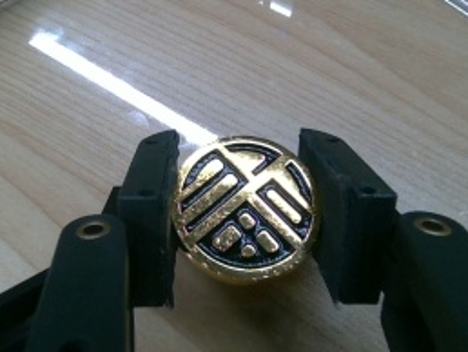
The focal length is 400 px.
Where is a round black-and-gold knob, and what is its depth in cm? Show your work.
Location: (243, 211)
Edges: (227, 137), (260, 279)
Apparent size = √((260 − 227)² + (279 − 137)²) = 146 px
Physical size ≈ 2.9 cm
Depth = focal length × physical size ÷ apparent size = 400 × 2.9 ÷ 146 = 7.9 cm
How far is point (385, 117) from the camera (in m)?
0.13
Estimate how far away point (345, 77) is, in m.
0.14
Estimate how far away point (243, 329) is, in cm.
10.0
